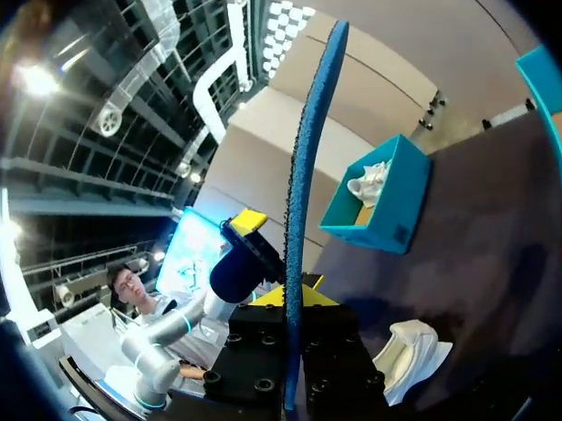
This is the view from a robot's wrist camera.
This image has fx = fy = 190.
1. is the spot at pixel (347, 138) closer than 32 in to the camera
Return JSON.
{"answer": false}
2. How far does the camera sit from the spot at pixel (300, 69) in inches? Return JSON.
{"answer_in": 68.9}
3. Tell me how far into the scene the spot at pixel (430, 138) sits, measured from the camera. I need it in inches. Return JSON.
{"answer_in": 61.3}
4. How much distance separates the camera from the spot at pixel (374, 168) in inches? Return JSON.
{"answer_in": 22.6}
